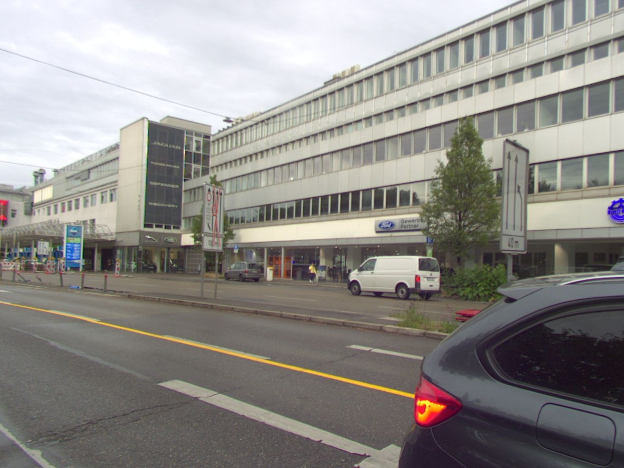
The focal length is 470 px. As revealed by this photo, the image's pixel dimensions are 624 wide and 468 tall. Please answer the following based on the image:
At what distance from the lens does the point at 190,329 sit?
9.82 meters

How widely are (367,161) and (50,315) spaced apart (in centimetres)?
3189

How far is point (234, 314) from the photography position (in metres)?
12.4

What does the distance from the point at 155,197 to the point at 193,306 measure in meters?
49.7

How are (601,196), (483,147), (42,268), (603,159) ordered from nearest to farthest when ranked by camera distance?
(601,196), (603,159), (483,147), (42,268)

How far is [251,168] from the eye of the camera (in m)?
49.1

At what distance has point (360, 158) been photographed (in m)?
36.3

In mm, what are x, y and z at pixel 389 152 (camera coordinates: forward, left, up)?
(34691, -5699, 5820)

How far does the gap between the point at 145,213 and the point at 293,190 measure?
2563cm

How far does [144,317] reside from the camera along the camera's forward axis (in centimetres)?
1193

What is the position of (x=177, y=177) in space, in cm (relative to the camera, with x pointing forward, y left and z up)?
(6240, 1769, 720)

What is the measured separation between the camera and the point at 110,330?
9.58 m

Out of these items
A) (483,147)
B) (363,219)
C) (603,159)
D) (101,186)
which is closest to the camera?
(603,159)

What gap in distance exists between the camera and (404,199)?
37298 mm

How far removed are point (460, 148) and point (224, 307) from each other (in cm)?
1733

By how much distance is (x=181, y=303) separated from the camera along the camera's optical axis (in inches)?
578

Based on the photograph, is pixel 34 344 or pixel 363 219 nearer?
pixel 34 344

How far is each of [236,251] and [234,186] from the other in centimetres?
831

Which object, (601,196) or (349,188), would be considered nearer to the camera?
(601,196)

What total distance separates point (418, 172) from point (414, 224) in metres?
3.45

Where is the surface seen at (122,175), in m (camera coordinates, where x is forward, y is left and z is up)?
(63.83, 25.33, 7.57)

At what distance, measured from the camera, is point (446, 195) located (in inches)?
1014

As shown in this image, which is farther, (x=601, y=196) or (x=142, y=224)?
(x=142, y=224)
